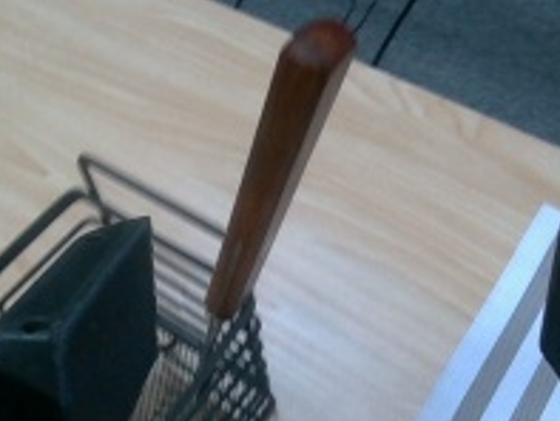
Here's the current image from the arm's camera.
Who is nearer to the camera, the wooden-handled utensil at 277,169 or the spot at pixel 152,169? wooden-handled utensil at 277,169
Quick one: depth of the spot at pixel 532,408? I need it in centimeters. 28.7
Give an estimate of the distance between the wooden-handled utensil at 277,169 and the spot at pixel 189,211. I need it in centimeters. 22.0
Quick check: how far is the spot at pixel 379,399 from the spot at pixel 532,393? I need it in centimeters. 7.4
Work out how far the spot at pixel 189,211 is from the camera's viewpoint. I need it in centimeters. 34.3
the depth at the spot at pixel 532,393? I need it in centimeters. 29.1
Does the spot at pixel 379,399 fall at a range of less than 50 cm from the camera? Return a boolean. True
